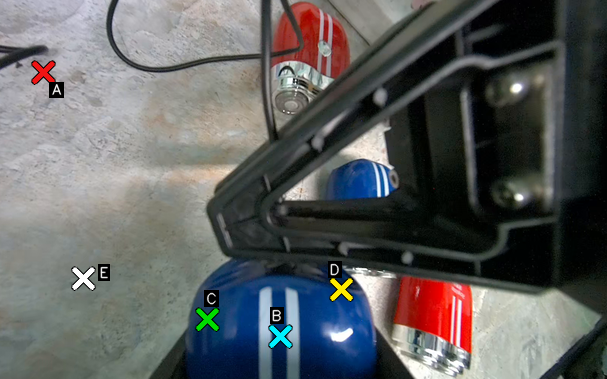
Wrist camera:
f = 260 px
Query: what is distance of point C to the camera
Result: 6.3 cm.
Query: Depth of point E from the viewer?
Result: 10.3 cm.
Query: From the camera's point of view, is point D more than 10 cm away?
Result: No.
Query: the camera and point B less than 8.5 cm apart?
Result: Yes.
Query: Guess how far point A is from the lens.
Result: 10.8 cm.
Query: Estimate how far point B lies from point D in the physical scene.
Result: 2.0 cm.
